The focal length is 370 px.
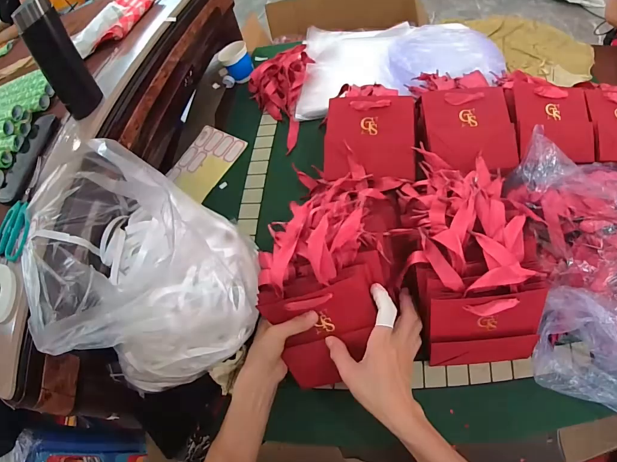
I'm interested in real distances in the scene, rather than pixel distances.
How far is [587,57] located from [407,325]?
775mm

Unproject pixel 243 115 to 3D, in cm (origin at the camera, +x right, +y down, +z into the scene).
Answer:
(-14.6, -24.2, 76.0)

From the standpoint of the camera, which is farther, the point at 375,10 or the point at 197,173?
the point at 375,10

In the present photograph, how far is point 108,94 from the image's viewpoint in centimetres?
49.5

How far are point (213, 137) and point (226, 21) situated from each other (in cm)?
30.3

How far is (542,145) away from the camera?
445mm

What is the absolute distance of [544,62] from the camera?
64.1cm

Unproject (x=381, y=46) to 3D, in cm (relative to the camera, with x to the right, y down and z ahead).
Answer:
(13.3, -36.4, 65.9)

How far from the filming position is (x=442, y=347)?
434 millimetres

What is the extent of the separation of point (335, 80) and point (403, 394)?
591 mm

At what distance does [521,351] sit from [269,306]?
1.102 feet

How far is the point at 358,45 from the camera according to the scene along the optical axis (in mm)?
682

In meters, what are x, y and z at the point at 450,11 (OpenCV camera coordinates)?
(0.693, -1.153, 1.582)

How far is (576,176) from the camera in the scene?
0.387m

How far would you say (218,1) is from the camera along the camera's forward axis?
0.714m

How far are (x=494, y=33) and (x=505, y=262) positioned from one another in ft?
2.271

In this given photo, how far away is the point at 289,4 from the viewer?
1.156 meters

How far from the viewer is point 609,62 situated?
618 mm

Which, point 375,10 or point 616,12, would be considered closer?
point 616,12

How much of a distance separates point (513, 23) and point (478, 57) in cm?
28.0
